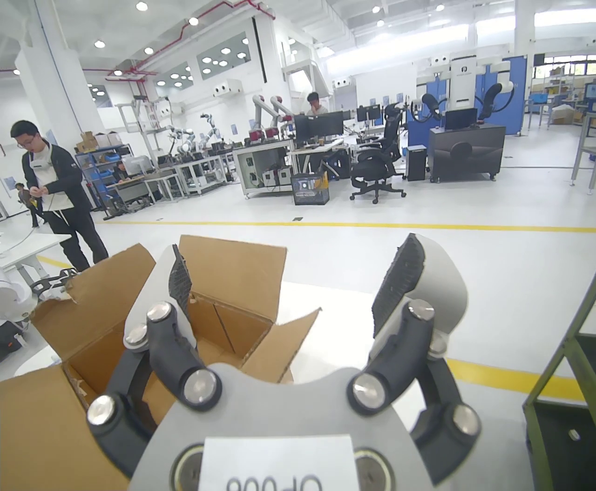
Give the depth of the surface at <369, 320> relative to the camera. about 51.4 centimetres
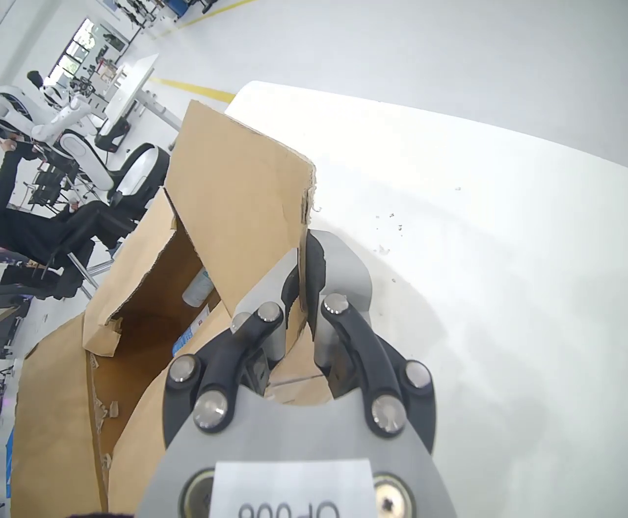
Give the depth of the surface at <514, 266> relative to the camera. about 20.4 centimetres
